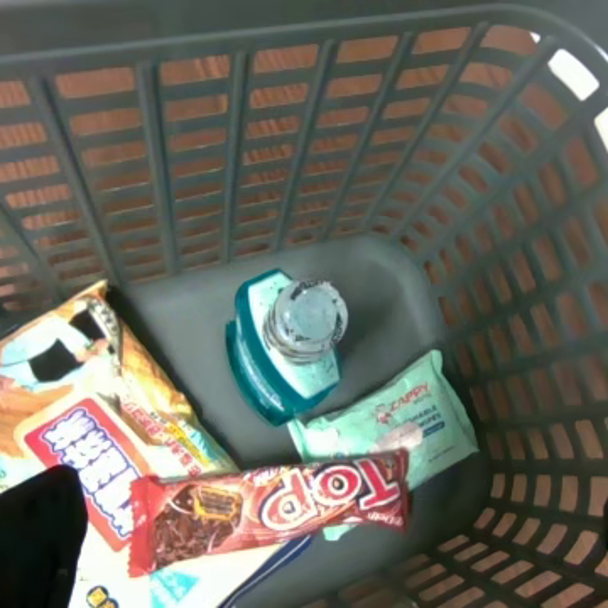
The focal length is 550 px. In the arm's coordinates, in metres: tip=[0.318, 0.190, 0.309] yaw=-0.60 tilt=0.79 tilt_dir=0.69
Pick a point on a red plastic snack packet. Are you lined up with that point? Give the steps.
Red plastic snack packet: at (249, 509)
Where the gripper would land if lowered vertically: (224, 477)
Gap right in the picture ≈ 0.015 m
Gap up in the picture ≈ -0.017 m
Picture right, in the arm's axes = (cos(yaw), sin(yaw)) = (cos(-0.60), sin(-0.60)) = (0.825, -0.565)
Picture up, in the arm's axes = (-sin(yaw), cos(yaw)) = (0.565, 0.825)
Move = gap right × picture right + gap up × picture up = 0.015 × (0.825, -0.565) + (-0.017) × (0.565, 0.825) = (0.003, -0.022) m
Goal = tip + move = (0.318, 0.190) + (0.003, -0.022) = (0.321, 0.168) m
Length of the move = √(0.003² + (-0.022)²) = 0.022 m
Lined up (within 0.02 m)? 0.022 ≥ 0.02, so no
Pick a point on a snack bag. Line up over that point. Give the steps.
Snack bag: at (411, 416)
Where the gripper would land if lowered vertically: (224, 477)
Gap right in the picture ≈ 0.125 m
Gap up in the picture ≈ 0.042 m
Picture right, in the arm's axes = (cos(yaw), sin(yaw)) = (cos(-0.60), sin(-0.60)) = (0.825, -0.565)
Picture up, in the arm's axes = (-sin(yaw), cos(yaw)) = (0.565, 0.825)
Move = gap right × picture right + gap up × picture up = 0.125 × (0.825, -0.565) + 0.042 × (0.565, 0.825) = (0.127, -0.036) m
Goal = tip + move = (0.318, 0.190) + (0.127, -0.036) = (0.445, 0.154) m
Length of the move = √(0.127² + (-0.036)²) = 0.132 m
Lined up already (within 0.02 m)? 0.132 ≥ 0.02, so no
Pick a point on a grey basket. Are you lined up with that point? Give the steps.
Grey basket: at (497, 161)
Where the gripper would land if lowered vertically: (224, 477)
Gap right in the picture ≈ 0.135 m
Gap up in the picture ≈ 0.177 m
Picture right, in the arm's axes = (cos(yaw), sin(yaw)) = (cos(-0.60), sin(-0.60)) = (0.825, -0.565)
Picture up, in the arm's axes = (-sin(yaw), cos(yaw)) = (0.565, 0.825)
Move = gap right × picture right + gap up × picture up = 0.135 × (0.825, -0.565) + 0.177 × (0.565, 0.825) = (0.211, 0.070) m
Goal = tip + move = (0.318, 0.190) + (0.211, 0.070) = (0.529, 0.260) m
Length of the move = √(0.211² + 0.070²) = 0.222 m
Lined up (within 0.02 m)? 0.222 ≥ 0.02, so no
